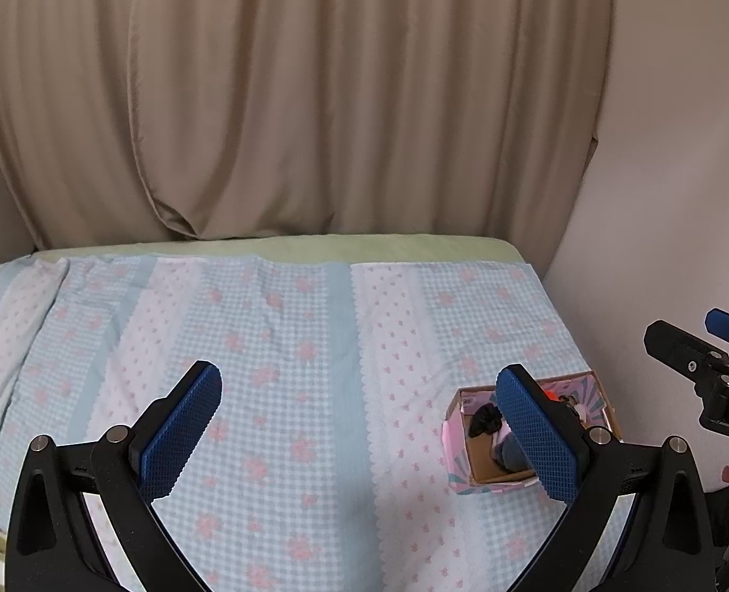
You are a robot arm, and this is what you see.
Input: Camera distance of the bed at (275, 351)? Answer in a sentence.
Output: The z-distance from the camera to the bed at (275, 351) is 67.8 cm.
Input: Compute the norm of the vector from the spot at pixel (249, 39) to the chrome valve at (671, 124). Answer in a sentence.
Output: No chrome valve in view, so I can't say.
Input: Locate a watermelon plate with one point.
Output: I can't tell, because I don't see any watermelon plate.
